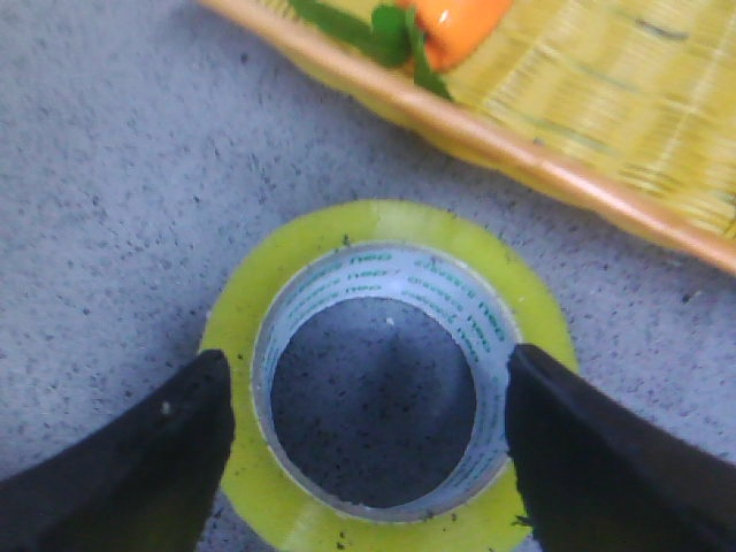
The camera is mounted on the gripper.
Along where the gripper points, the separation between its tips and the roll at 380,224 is 6.7 cm.
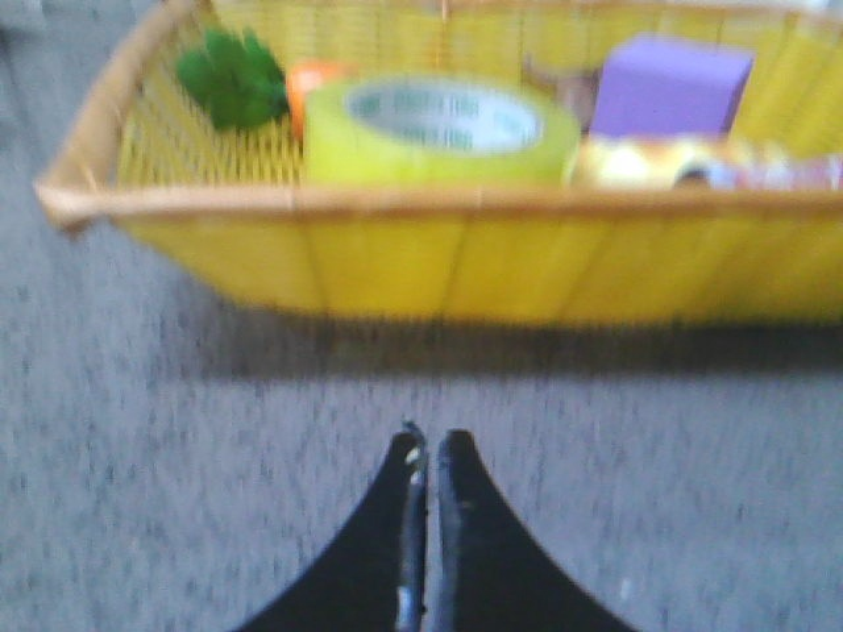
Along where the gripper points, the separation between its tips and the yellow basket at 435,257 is 8.8 cm.
